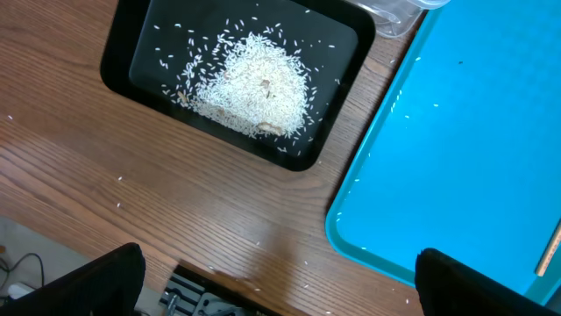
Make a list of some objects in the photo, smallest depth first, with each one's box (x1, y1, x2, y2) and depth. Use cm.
- white rice pile: [182, 33, 308, 137]; 34.3 cm
- blue tray: [326, 0, 561, 304]; 34.5 cm
- black tray: [101, 0, 375, 171]; 34.6 cm

